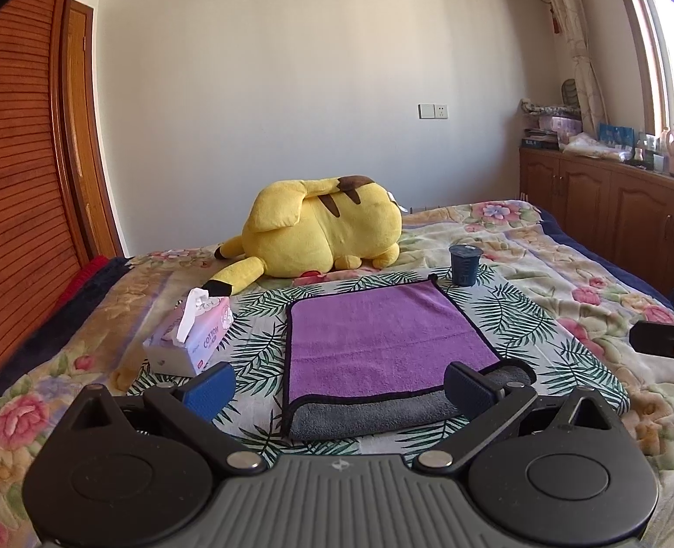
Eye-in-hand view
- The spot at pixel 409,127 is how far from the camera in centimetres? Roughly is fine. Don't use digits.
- one hundred fifty-eight centimetres
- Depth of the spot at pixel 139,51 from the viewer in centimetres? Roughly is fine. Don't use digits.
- one hundred twenty-three centimetres
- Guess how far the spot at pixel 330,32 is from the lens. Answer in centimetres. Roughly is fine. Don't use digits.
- one hundred thirty-five centimetres
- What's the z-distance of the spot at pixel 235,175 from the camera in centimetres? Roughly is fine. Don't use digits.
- one hundred sixty-one centimetres
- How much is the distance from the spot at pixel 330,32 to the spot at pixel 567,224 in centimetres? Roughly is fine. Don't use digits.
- one hundred fifty-eight centimetres
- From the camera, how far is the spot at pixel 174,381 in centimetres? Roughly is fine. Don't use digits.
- forty centimetres
